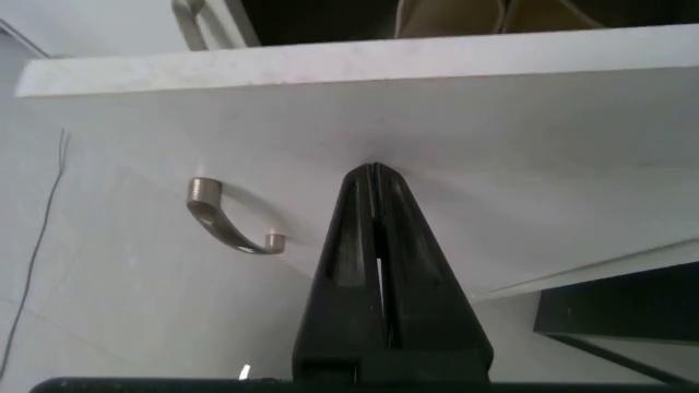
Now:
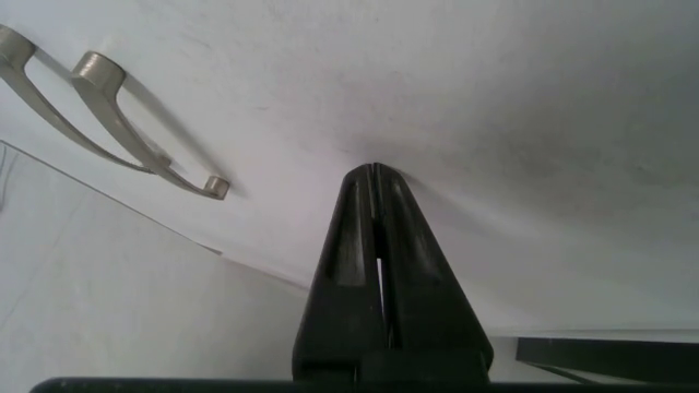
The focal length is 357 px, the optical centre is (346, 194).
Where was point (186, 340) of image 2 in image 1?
[226, 293]
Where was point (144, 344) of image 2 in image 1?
[189, 295]
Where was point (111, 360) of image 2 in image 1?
[160, 308]
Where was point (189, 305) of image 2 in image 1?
[229, 262]
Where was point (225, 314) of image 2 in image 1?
[262, 272]
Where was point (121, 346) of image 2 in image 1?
[169, 296]
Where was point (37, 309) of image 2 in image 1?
[95, 260]
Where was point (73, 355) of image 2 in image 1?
[127, 302]
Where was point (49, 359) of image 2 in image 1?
[106, 304]
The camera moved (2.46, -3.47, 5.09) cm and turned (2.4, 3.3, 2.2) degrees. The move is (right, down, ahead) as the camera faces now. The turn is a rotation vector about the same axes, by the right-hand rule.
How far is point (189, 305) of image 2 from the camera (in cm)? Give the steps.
Match in image 1: (229, 262)
Lens distortion: small
Without the rotation = (229, 262) rotated by (-2.4, -3.3, -2.2) degrees = (208, 284)
Shift in y = 284 - 305 = -21 px
Pixels from centre = 284 - 194 = 90 px
Depth = (focal length * move down - pixels from centre * move ahead) / shift = (357 * (-3.47) - 90 * 5.09) / (-21) = (-1238.79 - 458.1) / (-21) = -1696.89 / (-21) = 80.8 cm
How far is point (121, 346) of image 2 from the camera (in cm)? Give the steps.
Match in image 1: (169, 296)
Lens distortion: small
Without the rotation = (169, 296) rotated by (-2.4, -3.3, -2.2) degrees = (145, 323)
Shift in x = 145 - 121 = 24 px
Pixels from centre = 145 - 346 = -201 px
Depth = (focal length * move right - pixels from centre * move ahead) / shift = (357 * 2.46 - (-201) * 5.09) / 24 = (878.22 - (-1023.09)) / 24 = 1901.31 / 24 = 79.2 cm
